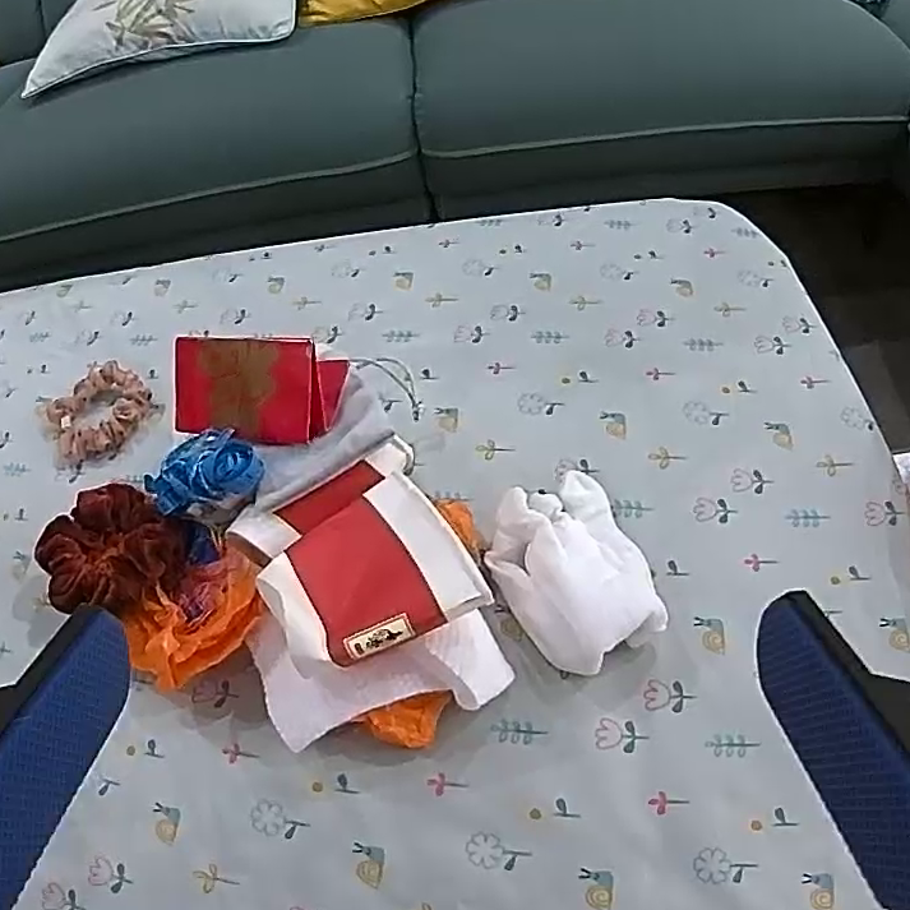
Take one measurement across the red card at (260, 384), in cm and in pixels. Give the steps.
True size ≈ 5.4 cm
Endpoints: (260, 443), (261, 338)
Size in the image = sqrt((261 - 260)^2 + (443 - 338)^2) = 105 px
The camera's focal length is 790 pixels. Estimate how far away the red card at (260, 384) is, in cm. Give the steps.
Depth = focal length * true size / size in the image = 790 * 5.4 / 105 = 40.6 cm
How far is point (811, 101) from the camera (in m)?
0.90
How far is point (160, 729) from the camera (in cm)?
34.5
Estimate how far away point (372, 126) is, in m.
0.94
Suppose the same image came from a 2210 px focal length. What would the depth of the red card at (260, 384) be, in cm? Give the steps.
Depth = focal length * true size / size in the image = 2210 * 5.4 / 105 = 113.7 cm
